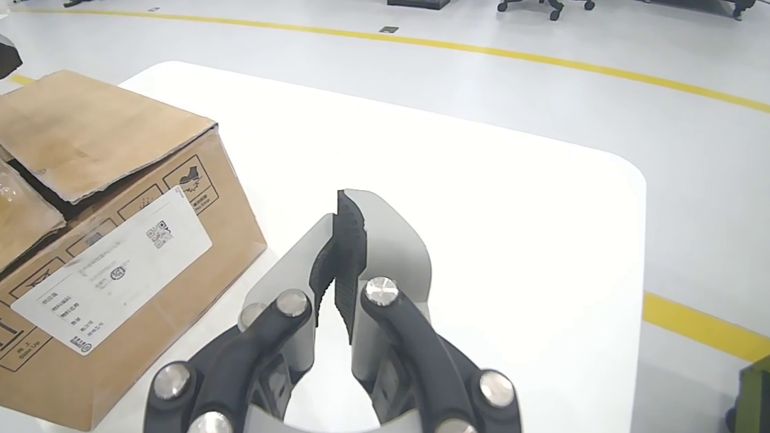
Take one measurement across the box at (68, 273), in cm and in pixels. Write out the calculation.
Actual size ~ 27.2 cm
Opposite edges: (23, 411), (129, 92)
Size in pixels = sqrt((129 - 23)**2 + (411 - 92)**2) = 336 px
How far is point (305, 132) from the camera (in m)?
0.528
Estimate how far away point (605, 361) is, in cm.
25.8
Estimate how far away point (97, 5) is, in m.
3.868
